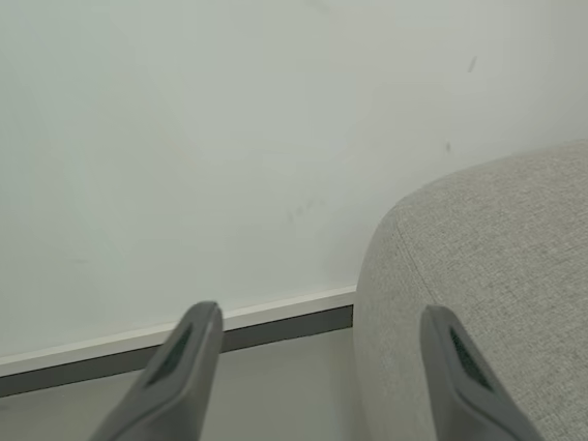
Prompt: How far off is the surface at column 17, row 117 from whoever took this picture?
Response: The surface at column 17, row 117 sits about 22.5 inches away.

Prompt: dist the dark baseboard near column 28, row 376 to the surface at column 320, row 52?
Response: It comes to 24.0 inches.

Prompt: From the camera, how far is the surface at column 313, row 21?
Response: That's 21.7 inches.

Prompt: How far does the dark baseboard near column 28, row 376 lie from the point of view of this shot?
Response: 28.9 inches or so.

Prompt: dist the surface at column 25, row 111 to the surface at column 271, row 165?
Response: 10.6 inches

Prompt: What's the range from the camera to the surface at column 25, row 111?
Response: About 22.4 inches from the camera.

Prompt: Depth reading at the surface at column 320, row 52?
Response: Close to 22.2 inches.

Prompt: Depth to the surface at column 271, row 165, please.
Response: The camera is 24.4 inches from the surface at column 271, row 165.

